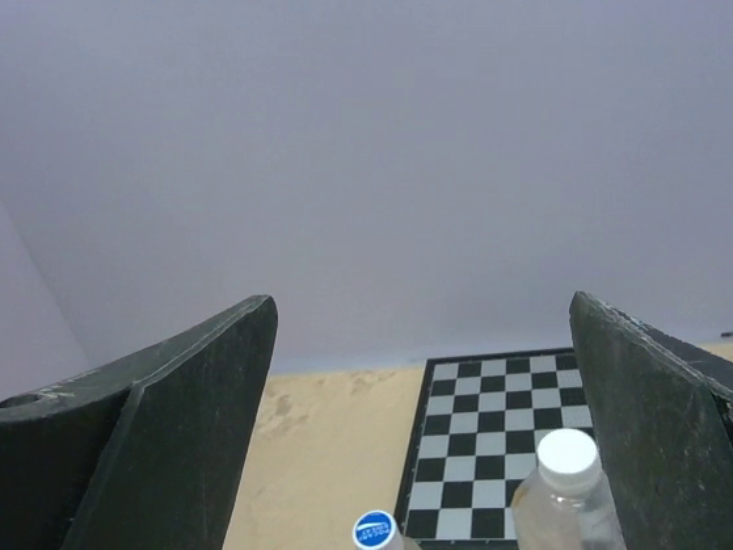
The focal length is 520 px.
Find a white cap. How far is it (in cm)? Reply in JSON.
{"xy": [567, 452], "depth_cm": 33.7}
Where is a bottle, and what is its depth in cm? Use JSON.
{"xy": [561, 507], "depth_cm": 33.4}
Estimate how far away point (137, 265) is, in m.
0.876
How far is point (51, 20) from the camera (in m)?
0.715
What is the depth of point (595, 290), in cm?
76.0
